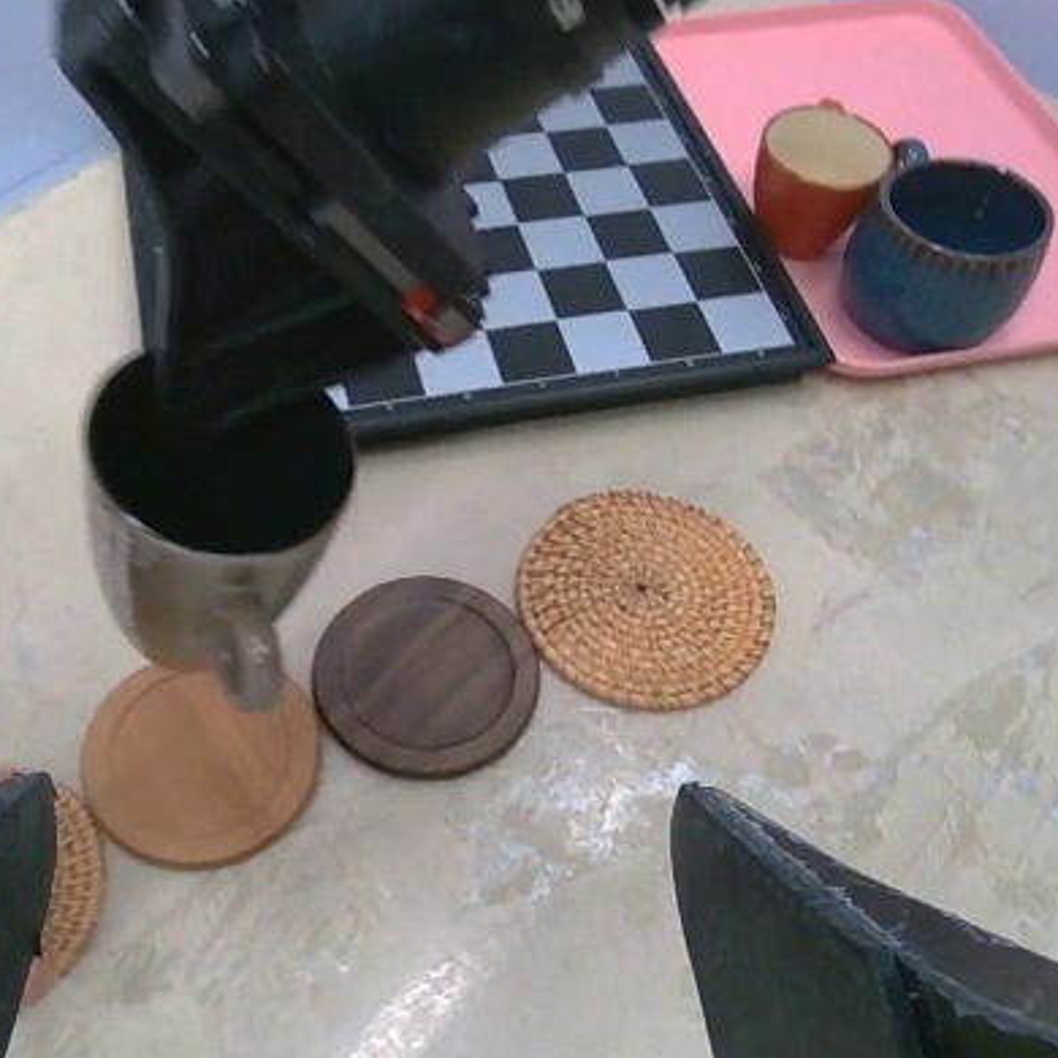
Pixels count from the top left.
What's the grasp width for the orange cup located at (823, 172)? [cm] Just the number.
6.0

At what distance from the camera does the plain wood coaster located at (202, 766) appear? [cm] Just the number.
39.7

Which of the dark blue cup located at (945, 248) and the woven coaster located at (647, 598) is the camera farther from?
dark blue cup

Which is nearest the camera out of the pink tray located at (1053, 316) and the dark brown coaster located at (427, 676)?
dark brown coaster

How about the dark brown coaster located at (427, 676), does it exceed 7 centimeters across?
Yes.

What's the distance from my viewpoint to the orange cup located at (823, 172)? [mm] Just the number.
505

